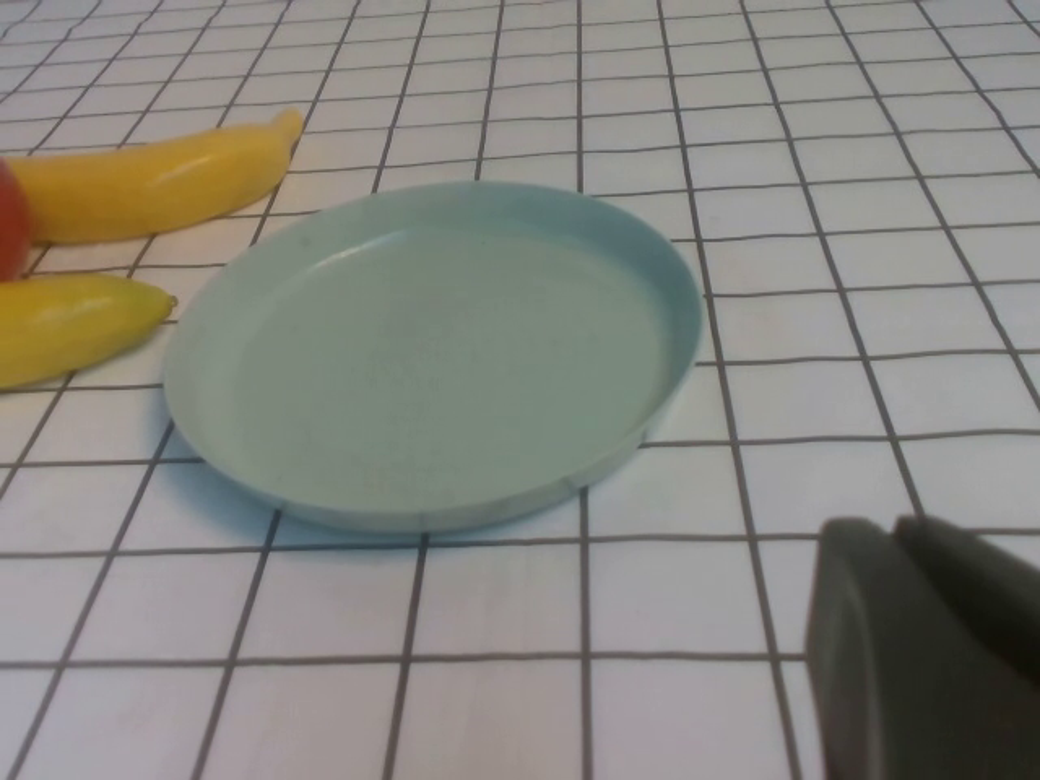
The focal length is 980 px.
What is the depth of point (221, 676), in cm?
27.3
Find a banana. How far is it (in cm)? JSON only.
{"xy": [164, 186], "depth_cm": 44.5}
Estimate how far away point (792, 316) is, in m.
0.373
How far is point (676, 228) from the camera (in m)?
0.427
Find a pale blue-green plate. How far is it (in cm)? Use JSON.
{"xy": [442, 356], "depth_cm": 36.9}
